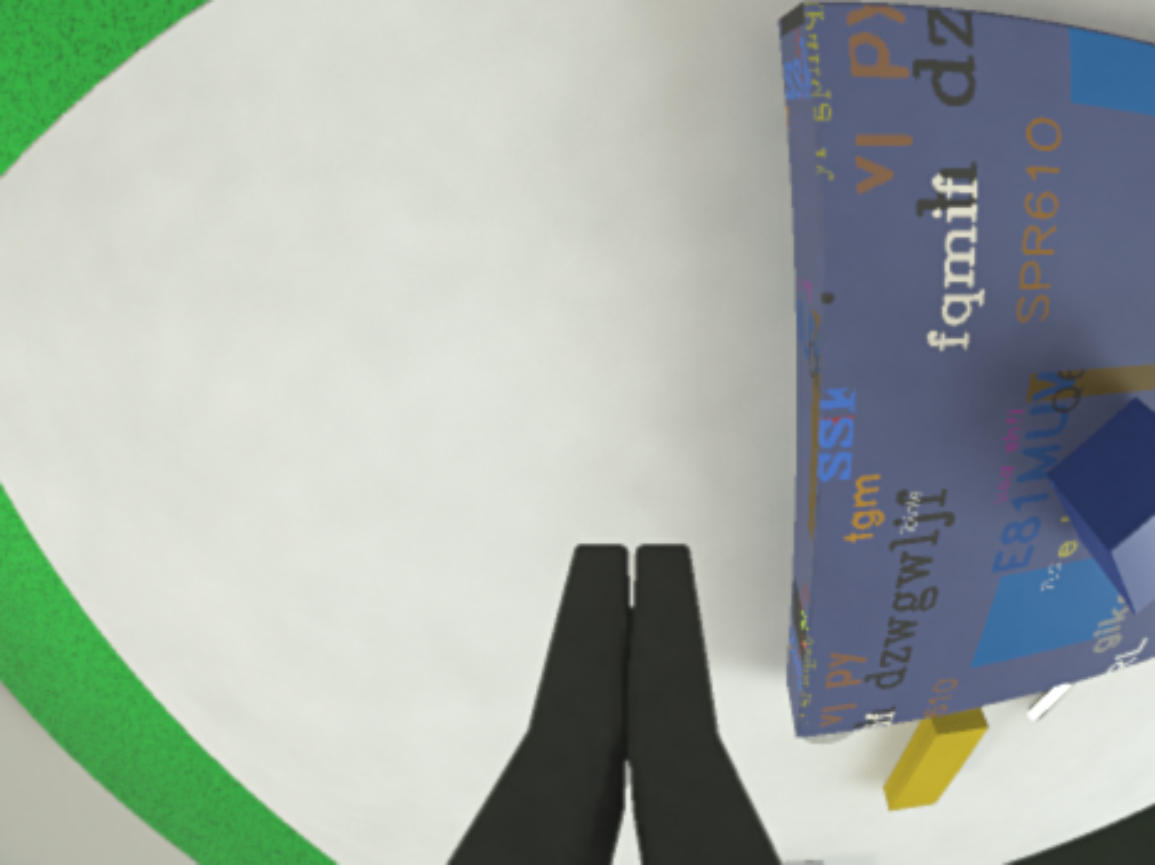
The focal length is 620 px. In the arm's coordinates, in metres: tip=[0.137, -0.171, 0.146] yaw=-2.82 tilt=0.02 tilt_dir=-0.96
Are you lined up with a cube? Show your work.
Cube: pixel (1141, 502)
Going straight down, the gripper lands at: (645, 382)
Error right in the image: about 0.111 m
Error up in the image: about -0.003 m
Image right, in the arm's axes = (cos(yaw), sin(yaw)) = (cos(-2.82), sin(-2.82)) = (-0.949, -0.316)
Image up, in the arm's axes = (-sin(yaw), cos(yaw)) = (0.316, -0.949)
Move = error right * image right + error up * image up = 0.111 * (-0.949, -0.316) + (-0.003) * (0.316, -0.949) = (-0.106, -0.032) m
Goal = tip + move = (0.137, -0.171) + (-0.106, -0.032) = (0.031, -0.203) m
Distance to move = sqrt((-0.106)^2 + (-0.032)^2) = 0.111 m
Lined up (within 0.02 m)? 0.111 >= 0.02, so no
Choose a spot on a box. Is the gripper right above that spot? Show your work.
Box: pixel (1020, 327)
Going straight down, the gripper lands at: (645, 382)
Error right in the image: about 0.083 m
Error up in the image: about 0.026 m
Image right, in the arm's axes = (cos(yaw), sin(yaw)) = (cos(-2.82), sin(-2.82)) = (-0.949, -0.316)
Image up, in the arm's axes = (-sin(yaw), cos(yaw)) = (0.316, -0.949)
Move = error right * image right + error up * image up = 0.083 * (-0.949, -0.316) + 0.026 * (0.316, -0.949) = (-0.071, -0.051) m
Goal = tip + move = (0.137, -0.171) + (-0.071, -0.051) = (0.066, -0.222) m
Distance to move = sqrt((-0.071)^2 + (-0.051)^2) = 0.087 m
Lined up (within 0.02 m)? 0.087 >= 0.02, so no
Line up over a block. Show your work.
Block: pixel (933, 759)
Going straight down, the gripper lands at: (645, 382)
Error right in the image: about 0.122 m
Error up in the image: about -0.170 m
Image right, in the arm's axes = (cos(yaw), sin(yaw)) = (cos(-2.82), sin(-2.82)) = (-0.949, -0.316)
Image up, in the arm's axes = (-sin(yaw), cos(yaw)) = (0.316, -0.949)
Move = error right * image right + error up * image up = 0.122 * (-0.949, -0.316) + (-0.170) * (0.316, -0.949) = (-0.169, 0.123) m
Goal = tip + move = (0.137, -0.171) + (-0.169, 0.123) = (-0.032, -0.048) m
Distance to move = sqrt((-0.169)^2 + 0.123^2) = 0.209 m
Lined up to begin with (within 0.02 m)? 0.209 >= 0.02, so no
